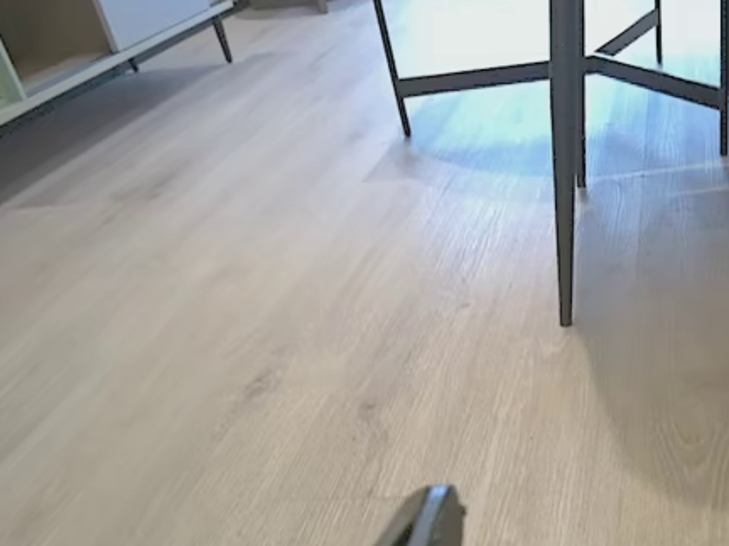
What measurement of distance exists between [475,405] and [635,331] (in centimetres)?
22.8

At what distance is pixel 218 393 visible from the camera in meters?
1.120

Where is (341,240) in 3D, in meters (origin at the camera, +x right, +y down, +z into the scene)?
(-0.032, -0.054, 1.467)

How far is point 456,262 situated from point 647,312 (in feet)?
1.138

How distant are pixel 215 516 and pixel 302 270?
0.552 meters

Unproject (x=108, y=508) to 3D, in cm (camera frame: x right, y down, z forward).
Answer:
(-26.2, 25.2, 96.7)

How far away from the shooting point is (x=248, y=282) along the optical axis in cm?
140.3

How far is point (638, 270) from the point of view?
112.6 cm

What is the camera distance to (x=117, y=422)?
1.124 metres

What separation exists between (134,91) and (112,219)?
103.4cm

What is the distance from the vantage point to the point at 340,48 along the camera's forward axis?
2.795 meters

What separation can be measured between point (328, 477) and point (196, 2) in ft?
6.535

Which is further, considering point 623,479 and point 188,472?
point 188,472

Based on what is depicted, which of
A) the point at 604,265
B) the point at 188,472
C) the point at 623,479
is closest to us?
the point at 623,479

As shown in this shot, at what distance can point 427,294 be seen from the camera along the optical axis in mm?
1218

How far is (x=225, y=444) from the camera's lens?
1012 millimetres

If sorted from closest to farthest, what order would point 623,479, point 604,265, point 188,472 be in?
point 623,479, point 188,472, point 604,265

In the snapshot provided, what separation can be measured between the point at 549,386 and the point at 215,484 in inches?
14.79

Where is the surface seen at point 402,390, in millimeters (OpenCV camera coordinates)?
(44, 140, 1017)

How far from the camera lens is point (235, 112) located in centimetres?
232.0

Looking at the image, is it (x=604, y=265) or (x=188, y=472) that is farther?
(x=604, y=265)

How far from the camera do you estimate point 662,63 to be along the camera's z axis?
1852 mm
